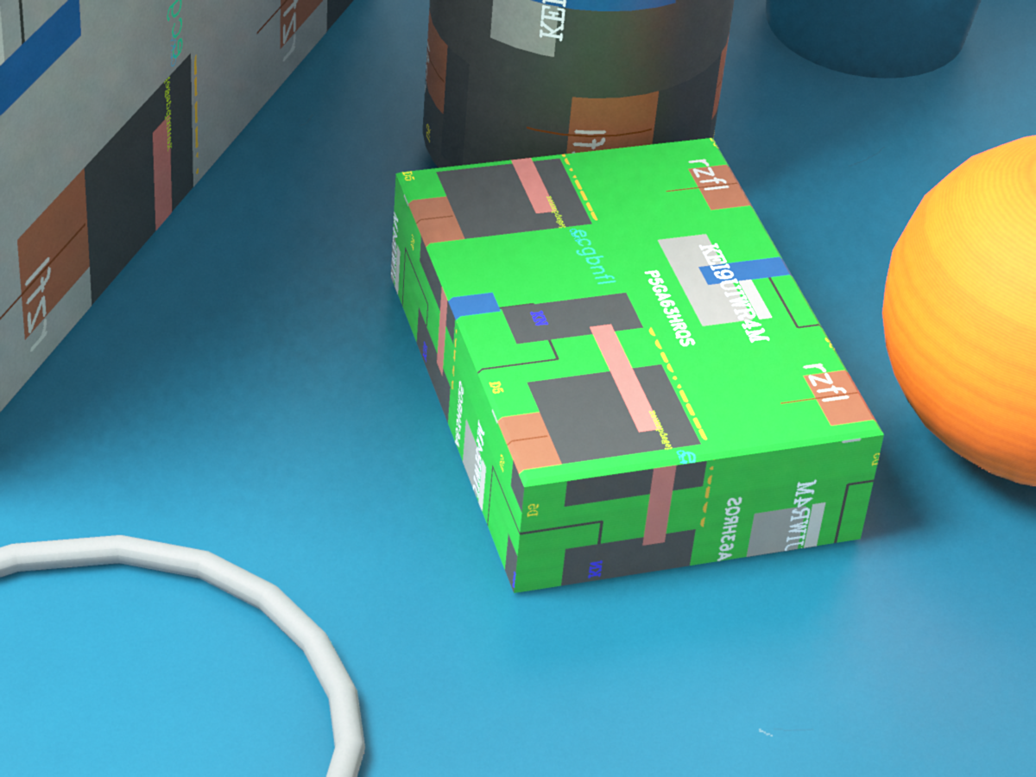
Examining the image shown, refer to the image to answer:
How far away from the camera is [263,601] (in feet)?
1.39

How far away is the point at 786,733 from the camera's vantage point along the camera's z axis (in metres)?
0.41

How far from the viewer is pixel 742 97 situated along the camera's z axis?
558mm

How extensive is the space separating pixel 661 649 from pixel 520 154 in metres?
0.12

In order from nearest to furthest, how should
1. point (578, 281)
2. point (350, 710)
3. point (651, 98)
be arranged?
point (350, 710) → point (578, 281) → point (651, 98)

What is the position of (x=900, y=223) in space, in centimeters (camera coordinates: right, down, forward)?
(8.2, -3.5, 52.6)

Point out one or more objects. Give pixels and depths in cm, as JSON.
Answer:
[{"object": "box", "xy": [628, 363], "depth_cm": 44.2}]

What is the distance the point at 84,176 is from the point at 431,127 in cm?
8.4

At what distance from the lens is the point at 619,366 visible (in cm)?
44.2

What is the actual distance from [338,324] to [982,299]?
0.13 m

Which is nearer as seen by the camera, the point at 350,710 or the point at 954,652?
the point at 350,710

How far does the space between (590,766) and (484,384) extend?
72 millimetres

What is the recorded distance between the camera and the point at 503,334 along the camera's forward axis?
1.463 ft

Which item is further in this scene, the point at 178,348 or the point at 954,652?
the point at 178,348

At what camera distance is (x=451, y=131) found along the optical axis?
509 mm

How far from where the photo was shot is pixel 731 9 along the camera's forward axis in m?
0.50

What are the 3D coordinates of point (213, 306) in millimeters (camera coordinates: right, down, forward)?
(-60, -16, 489)

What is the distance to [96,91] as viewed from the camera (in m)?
0.46
